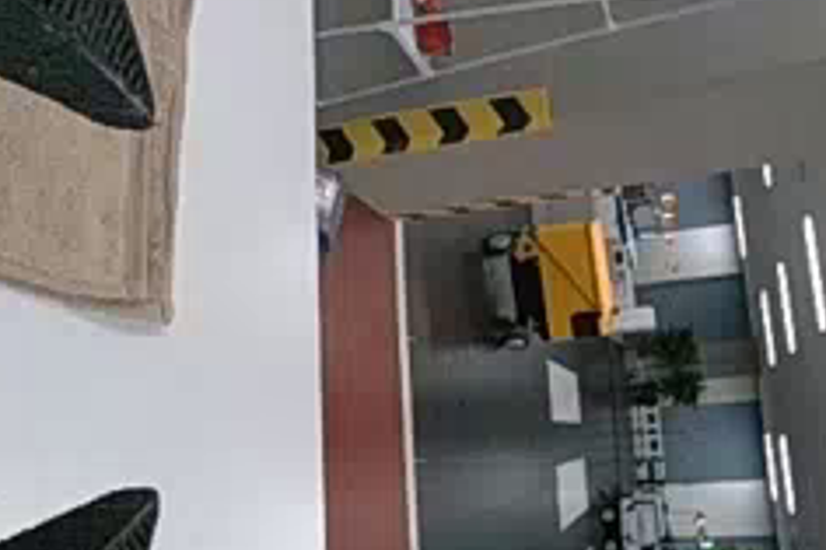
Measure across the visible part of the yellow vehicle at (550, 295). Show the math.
Actual size ≈ 68.4 cm
Edges: (542, 229), (556, 337)
Apparent size = √((556 − 542)² + (337 − 229)²) = 109 px
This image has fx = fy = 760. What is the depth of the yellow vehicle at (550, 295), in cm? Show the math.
Distance from the camera = focal length × actual size ÷ apparent size = 760 × 68.4 ÷ 109 = 476.9 cm
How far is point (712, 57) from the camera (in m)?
2.073
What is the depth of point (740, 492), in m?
14.549
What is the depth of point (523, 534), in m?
5.144
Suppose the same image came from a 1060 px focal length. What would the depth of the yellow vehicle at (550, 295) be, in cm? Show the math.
Distance from the camera = focal length × actual size ÷ apparent size = 1060 × 68.4 ÷ 109 = 665.2 cm
